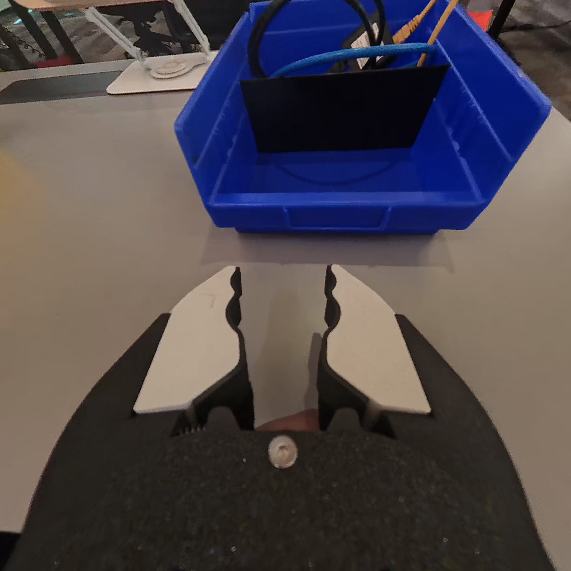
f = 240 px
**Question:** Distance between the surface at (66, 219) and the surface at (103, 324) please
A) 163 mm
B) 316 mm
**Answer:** A

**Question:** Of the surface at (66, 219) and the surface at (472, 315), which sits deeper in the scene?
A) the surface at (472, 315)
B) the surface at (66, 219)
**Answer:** B

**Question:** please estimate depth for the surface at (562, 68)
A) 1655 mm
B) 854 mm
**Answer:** A

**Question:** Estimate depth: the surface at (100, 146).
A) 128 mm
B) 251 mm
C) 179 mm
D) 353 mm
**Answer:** D

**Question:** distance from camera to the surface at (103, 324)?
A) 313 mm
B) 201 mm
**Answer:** B

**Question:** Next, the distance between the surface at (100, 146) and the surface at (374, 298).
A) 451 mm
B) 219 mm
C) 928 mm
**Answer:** A

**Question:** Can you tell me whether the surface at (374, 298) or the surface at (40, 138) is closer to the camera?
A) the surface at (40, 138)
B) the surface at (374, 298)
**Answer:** B

